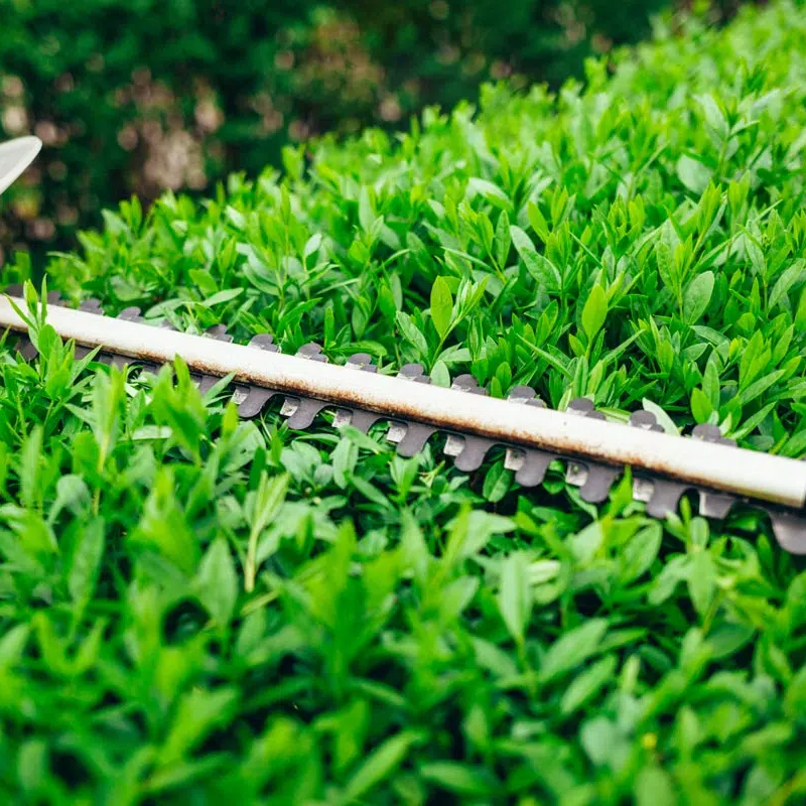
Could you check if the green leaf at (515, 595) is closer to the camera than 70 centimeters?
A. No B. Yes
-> B
